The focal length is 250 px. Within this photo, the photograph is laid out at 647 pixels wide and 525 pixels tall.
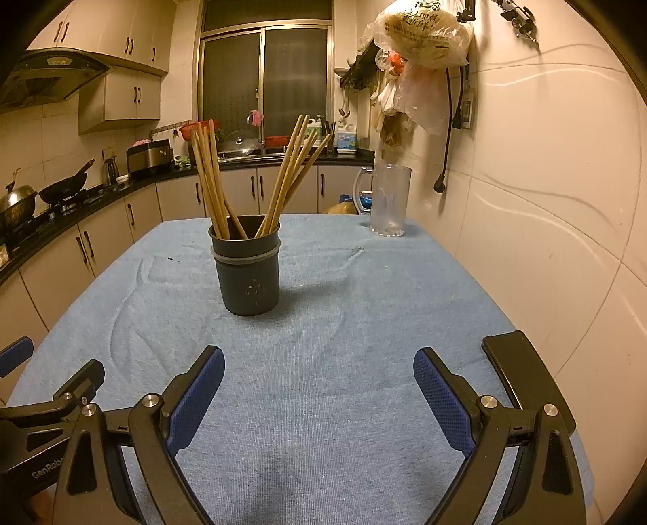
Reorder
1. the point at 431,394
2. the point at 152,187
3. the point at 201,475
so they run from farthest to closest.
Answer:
the point at 152,187
the point at 201,475
the point at 431,394

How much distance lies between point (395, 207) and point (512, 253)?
0.29 metres

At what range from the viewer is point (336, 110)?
5.310 ft

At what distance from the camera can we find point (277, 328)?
0.29m

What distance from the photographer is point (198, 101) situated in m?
1.46

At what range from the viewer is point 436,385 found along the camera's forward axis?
8.7 cm

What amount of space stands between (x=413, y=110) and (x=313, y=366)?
74.5 centimetres

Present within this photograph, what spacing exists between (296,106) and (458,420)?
81.86 inches

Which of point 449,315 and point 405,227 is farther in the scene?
point 405,227

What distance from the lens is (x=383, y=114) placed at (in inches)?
35.58

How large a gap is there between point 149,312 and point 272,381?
0.707ft

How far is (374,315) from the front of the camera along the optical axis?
1.029ft

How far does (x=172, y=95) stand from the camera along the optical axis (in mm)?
1379

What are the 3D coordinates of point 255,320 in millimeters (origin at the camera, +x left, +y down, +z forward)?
(79, 50, 299)

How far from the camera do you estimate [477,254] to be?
55.6 cm

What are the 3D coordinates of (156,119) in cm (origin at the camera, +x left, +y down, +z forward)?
(138.9, -136.9, 145.0)

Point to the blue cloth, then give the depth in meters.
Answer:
(364, 323), 0.300 meters

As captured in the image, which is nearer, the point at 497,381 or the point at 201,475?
the point at 201,475
